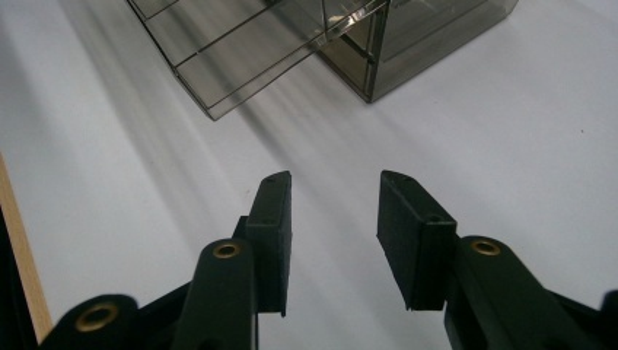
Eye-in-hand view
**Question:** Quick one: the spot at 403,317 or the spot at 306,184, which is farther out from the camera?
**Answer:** the spot at 306,184

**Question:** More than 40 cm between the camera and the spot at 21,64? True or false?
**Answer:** false

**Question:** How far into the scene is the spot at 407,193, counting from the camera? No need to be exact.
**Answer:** 8 cm

